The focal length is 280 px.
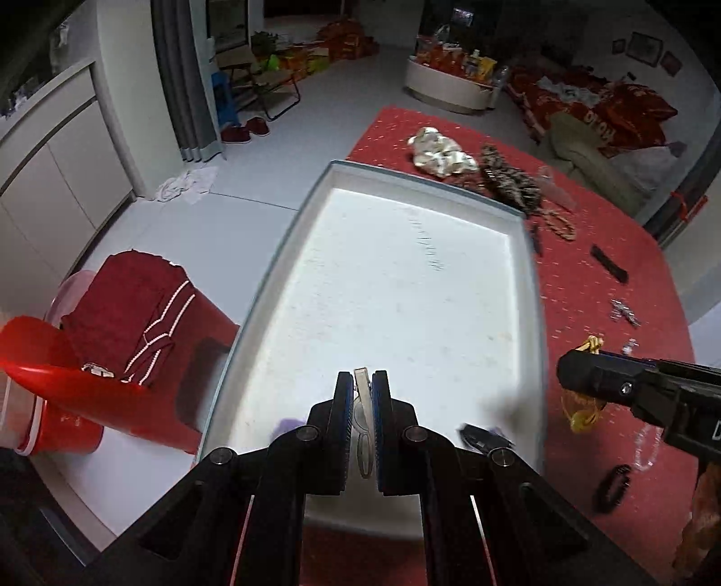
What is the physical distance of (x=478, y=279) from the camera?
237mm

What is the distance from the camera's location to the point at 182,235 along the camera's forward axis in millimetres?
930

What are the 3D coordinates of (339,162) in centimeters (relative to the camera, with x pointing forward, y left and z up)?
(25.3, 2.5, 14.7)

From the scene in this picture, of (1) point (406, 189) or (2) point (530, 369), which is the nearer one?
(2) point (530, 369)

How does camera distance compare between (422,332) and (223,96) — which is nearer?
(422,332)

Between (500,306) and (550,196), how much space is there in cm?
26.5

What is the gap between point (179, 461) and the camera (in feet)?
1.897

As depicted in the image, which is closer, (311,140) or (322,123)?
(311,140)

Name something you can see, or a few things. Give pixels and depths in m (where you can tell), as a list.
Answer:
- red table (586, 288): 0.261 m
- clear hair clip (362, 383)
- black coiled tie (613, 482)
- white tray (288, 252): 0.208 m

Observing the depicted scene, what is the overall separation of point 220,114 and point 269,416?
1791mm

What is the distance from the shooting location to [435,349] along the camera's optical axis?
0.201m

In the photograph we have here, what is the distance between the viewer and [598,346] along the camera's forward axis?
0.370 feet

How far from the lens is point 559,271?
0.265 metres

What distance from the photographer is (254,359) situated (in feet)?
0.599

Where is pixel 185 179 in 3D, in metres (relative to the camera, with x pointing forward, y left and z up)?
(1.072, 0.886, 0.641)

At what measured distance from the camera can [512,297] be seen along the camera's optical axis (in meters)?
0.233

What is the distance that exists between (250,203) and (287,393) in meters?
1.084

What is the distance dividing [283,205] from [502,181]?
3.119ft
